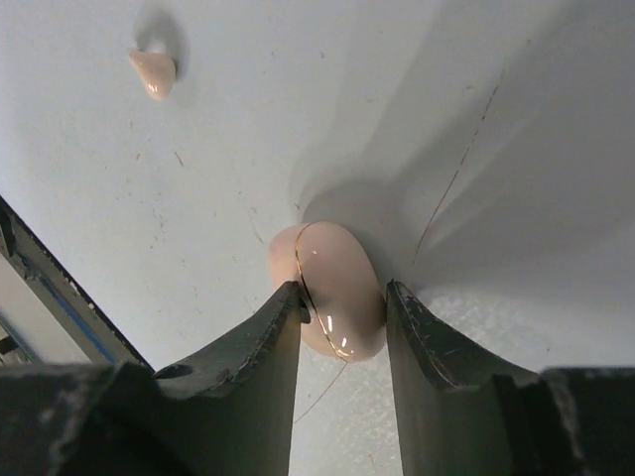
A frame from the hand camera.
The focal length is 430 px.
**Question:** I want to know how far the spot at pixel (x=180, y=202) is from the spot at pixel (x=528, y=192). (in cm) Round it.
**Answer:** 17

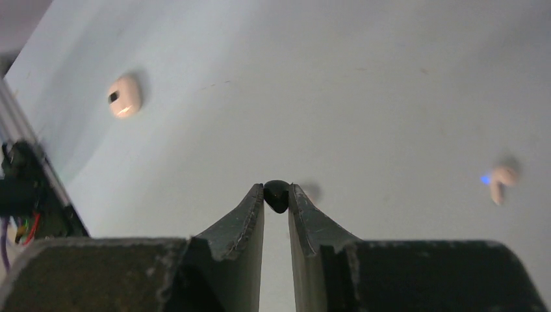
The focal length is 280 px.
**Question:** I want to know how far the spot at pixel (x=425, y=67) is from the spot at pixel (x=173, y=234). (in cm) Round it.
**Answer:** 34

